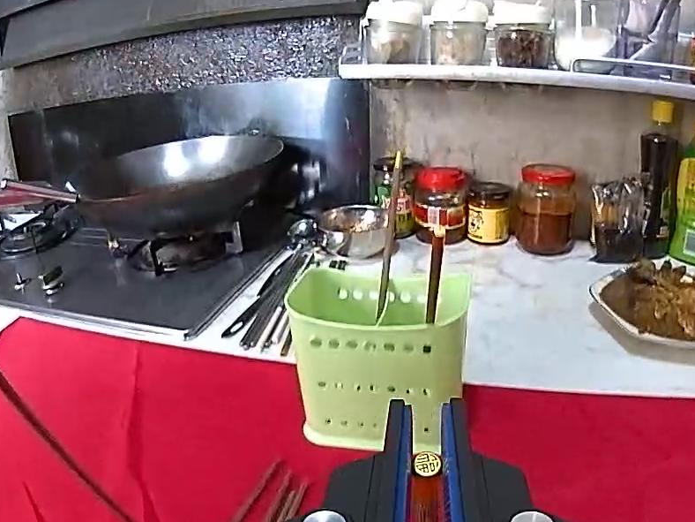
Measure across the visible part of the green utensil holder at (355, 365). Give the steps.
Physical size ~ 13.3 cm
Edge pixels: (296, 356), (462, 362)
Size in the image = sqrt((462 - 296)**2 + (362 - 356)**2) = 166 px
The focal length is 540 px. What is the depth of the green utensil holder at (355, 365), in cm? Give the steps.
Depth = focal length * physical size / size in the image = 540 * 13.3 / 166 = 43.3 cm
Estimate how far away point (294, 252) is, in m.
0.84
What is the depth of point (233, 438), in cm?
46.2
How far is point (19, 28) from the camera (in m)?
0.86
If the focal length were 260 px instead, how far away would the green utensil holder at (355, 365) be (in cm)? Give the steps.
Depth = focal length * physical size / size in the image = 260 * 13.3 / 166 = 20.8 cm
